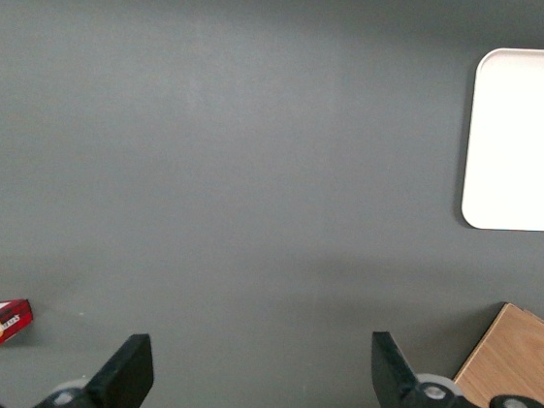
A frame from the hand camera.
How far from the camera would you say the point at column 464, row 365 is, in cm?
59.2 centimeters.
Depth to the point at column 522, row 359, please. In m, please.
0.486 meters.
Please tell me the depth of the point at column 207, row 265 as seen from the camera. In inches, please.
23.7 inches.
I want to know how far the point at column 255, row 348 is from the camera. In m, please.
0.616 meters.
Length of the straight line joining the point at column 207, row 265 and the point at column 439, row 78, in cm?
45.6 centimeters.
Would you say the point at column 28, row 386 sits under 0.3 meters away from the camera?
No.
